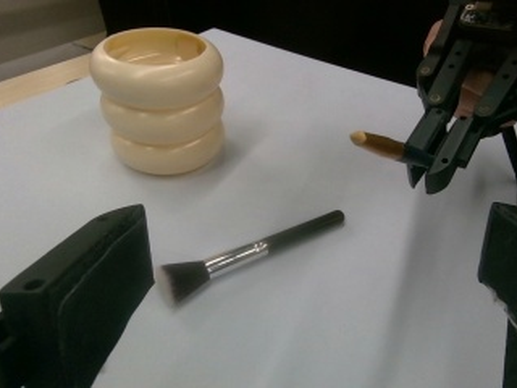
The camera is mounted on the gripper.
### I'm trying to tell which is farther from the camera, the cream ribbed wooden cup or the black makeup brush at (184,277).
The cream ribbed wooden cup.

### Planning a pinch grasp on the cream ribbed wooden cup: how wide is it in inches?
3.8 in.

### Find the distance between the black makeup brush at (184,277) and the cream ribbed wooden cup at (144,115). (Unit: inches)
5.1 in.

